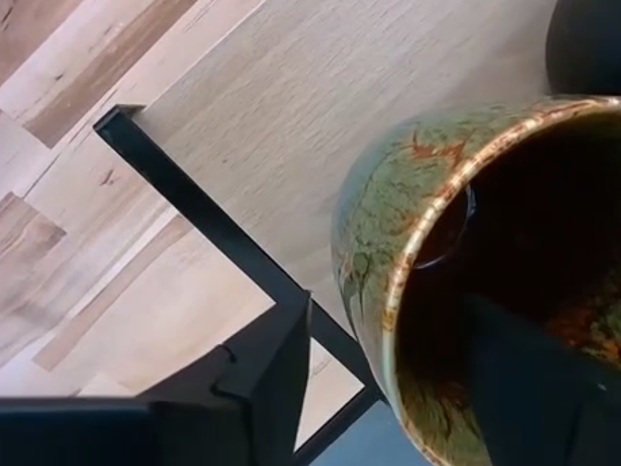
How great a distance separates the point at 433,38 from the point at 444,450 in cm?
16.3

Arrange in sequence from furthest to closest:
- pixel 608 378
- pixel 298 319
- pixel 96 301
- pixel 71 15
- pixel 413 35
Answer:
pixel 96 301 → pixel 71 15 → pixel 413 35 → pixel 298 319 → pixel 608 378

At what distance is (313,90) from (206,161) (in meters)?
0.054

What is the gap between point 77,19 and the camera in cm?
29.4

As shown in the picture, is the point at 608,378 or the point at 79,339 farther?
the point at 79,339

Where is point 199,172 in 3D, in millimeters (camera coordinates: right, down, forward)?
(-46, -25, 188)

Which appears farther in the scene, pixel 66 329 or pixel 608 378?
pixel 66 329

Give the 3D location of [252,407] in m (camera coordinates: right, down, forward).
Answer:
(-0.008, 0.025, 0.064)

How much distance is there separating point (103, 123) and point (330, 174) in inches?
3.60

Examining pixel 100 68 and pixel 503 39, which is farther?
pixel 100 68

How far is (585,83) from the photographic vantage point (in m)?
0.171

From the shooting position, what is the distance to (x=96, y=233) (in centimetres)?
33.5

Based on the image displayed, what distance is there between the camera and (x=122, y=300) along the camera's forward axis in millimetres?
352

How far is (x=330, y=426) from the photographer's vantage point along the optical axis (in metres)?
0.412

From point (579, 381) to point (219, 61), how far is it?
16.4 cm

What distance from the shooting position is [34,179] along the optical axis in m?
0.318

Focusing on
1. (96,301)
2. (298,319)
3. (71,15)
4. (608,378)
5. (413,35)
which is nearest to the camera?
(608,378)

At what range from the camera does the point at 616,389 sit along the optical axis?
5.7cm

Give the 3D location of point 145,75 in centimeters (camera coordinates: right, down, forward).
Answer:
(-11.1, -10.7, 30.9)

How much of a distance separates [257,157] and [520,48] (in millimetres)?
131

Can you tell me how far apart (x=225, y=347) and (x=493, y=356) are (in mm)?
49

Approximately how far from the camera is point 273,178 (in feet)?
0.637

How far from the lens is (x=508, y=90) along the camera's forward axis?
199mm
